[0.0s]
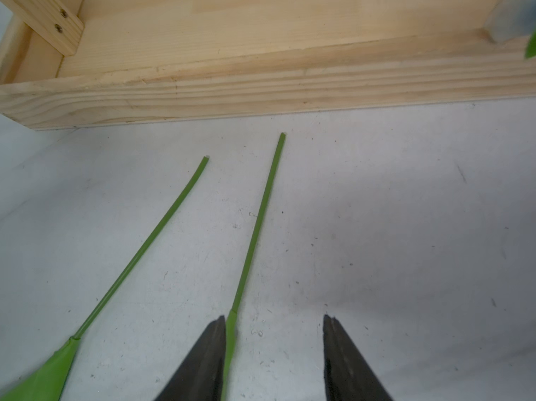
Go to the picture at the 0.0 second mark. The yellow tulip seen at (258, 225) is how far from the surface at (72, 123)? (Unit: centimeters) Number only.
24.0
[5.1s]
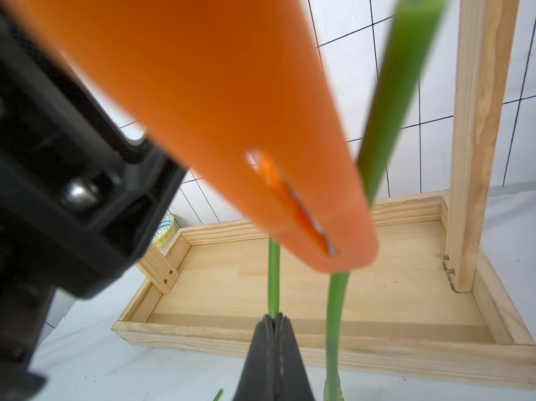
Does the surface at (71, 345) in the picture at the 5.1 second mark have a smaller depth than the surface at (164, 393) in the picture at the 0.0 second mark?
no
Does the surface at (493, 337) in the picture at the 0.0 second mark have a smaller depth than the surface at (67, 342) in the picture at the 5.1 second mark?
yes
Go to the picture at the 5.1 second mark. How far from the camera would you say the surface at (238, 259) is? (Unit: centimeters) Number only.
50.8
